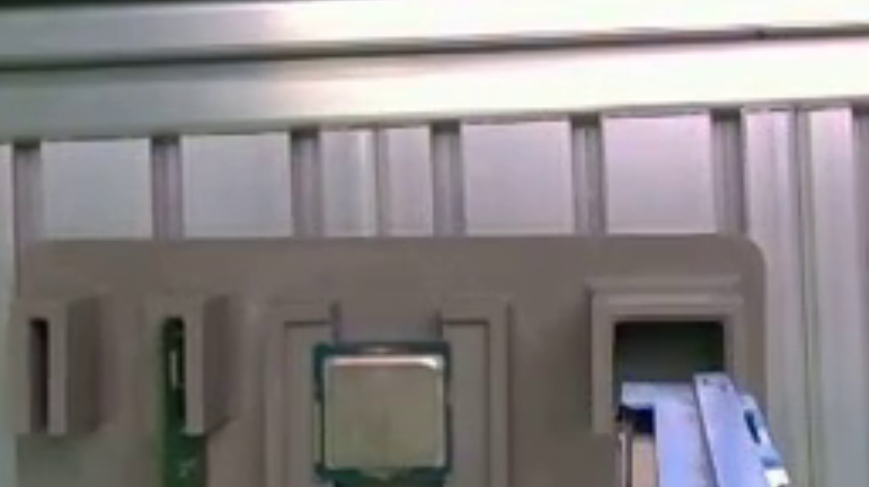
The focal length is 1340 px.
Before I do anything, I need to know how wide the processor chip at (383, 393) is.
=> I'd say 0.034 m.
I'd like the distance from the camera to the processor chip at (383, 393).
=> Maybe 0.355 m.
